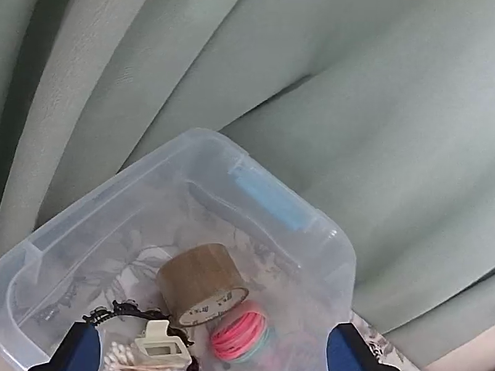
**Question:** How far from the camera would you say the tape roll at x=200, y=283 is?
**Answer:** 317 millimeters

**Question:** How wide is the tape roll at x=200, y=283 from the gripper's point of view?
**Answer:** 69 millimeters

